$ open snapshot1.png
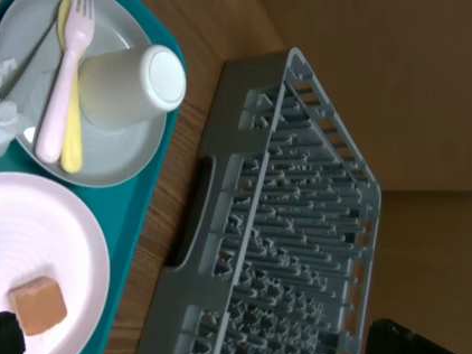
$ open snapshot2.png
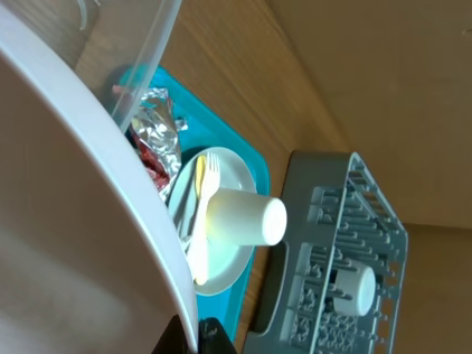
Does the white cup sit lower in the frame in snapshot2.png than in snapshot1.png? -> Yes.
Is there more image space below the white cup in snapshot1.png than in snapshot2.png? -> Yes.
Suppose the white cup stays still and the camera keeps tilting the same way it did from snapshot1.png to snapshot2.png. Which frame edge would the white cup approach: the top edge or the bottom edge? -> The bottom edge.
